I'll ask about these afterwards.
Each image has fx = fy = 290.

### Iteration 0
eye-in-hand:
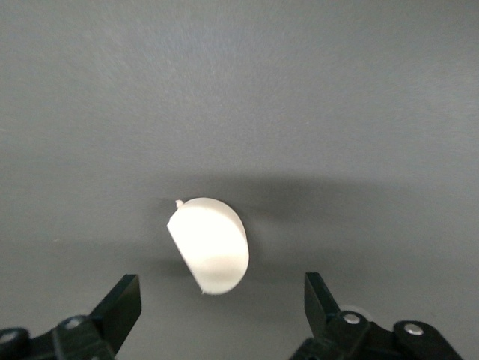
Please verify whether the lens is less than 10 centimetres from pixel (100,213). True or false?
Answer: false

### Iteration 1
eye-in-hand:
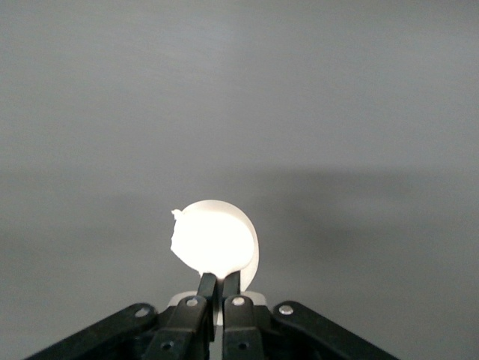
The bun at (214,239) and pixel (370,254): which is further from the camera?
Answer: pixel (370,254)
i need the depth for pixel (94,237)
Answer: about 34.4 centimetres
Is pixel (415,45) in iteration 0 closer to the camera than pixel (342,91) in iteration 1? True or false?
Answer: true
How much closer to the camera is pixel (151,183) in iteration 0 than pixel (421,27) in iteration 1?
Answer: 6.9 centimetres

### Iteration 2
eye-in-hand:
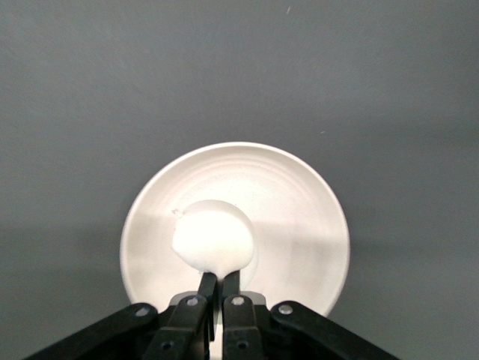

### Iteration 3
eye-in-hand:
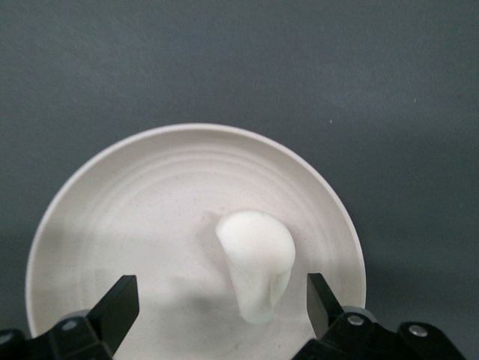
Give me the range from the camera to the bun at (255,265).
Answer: about 18.2 centimetres
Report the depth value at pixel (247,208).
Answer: about 19.0 centimetres
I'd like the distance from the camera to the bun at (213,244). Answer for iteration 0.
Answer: about 19.2 centimetres
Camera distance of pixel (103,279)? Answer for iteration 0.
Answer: about 22.3 centimetres
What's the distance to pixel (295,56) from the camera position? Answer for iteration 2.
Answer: about 26.0 centimetres
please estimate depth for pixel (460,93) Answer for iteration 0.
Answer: about 20.4 centimetres
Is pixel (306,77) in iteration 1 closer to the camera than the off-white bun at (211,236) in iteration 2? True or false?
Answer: false
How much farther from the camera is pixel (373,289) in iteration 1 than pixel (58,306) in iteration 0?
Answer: 12.6 centimetres
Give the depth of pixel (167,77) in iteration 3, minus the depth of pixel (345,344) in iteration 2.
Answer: 9.7 centimetres
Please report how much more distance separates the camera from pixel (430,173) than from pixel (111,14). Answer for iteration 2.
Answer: about 4.0 centimetres
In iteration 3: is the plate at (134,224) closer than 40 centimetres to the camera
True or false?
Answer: true
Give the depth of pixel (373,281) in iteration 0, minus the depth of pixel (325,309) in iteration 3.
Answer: 11.3 centimetres
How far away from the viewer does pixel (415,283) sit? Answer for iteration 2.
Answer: about 29.8 centimetres
